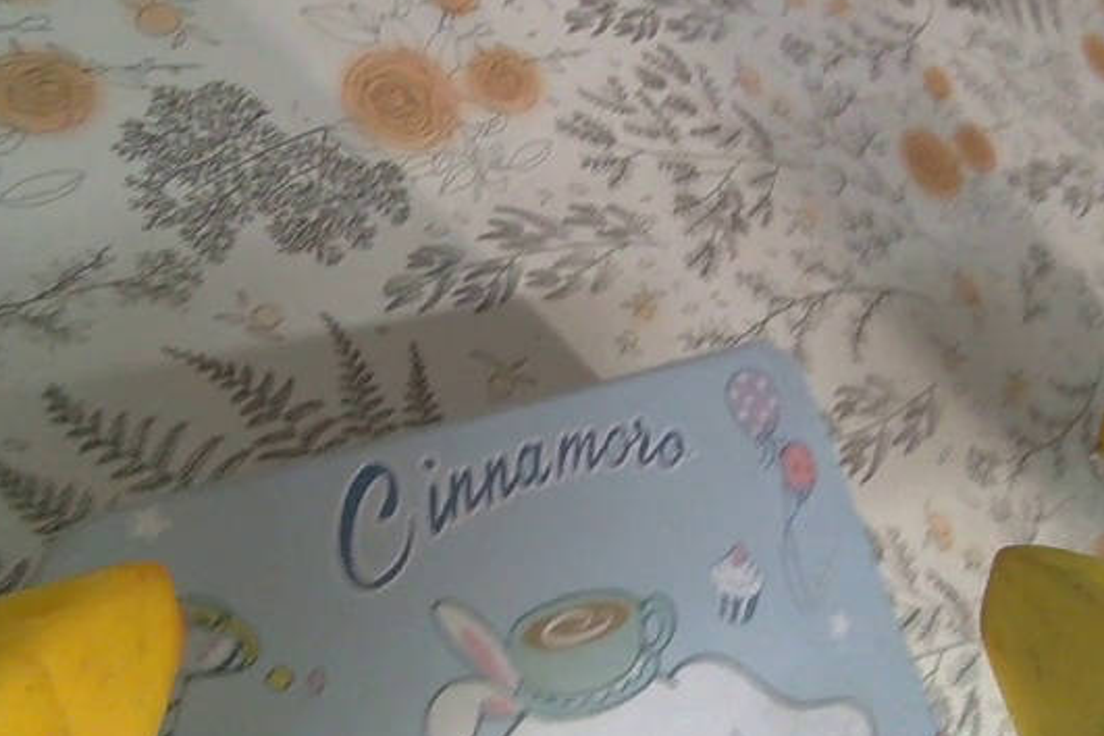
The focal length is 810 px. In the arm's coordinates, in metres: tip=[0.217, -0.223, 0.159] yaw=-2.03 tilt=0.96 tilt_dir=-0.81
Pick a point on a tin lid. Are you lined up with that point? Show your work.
Tin lid: at (579, 552)
Spot straight below the gripper: (416, 626)
Gap right in the image ≈ 0.033 m
Gap up in the image ≈ 0.015 m
Image right, in the arm's axes = (cos(yaw), sin(yaw)) = (cos(-2.03), sin(-2.03)) = (-0.443, -0.896)
Image up, in the arm's axes = (-sin(yaw), cos(yaw)) = (0.896, -0.443)
Move = gap right * image right + gap up * image up = 0.033 * (-0.443, -0.896) + 0.015 * (0.896, -0.443) = (-0.001, -0.036) m
Goal = tip + move = (0.217, -0.223) + (-0.001, -0.036) = (0.216, -0.259) m
Length of the move = sqrt((-0.001)^2 + (-0.036)^2) = 0.036 m
Lined up (within 0.02 m)? 0.036 >= 0.02, so no
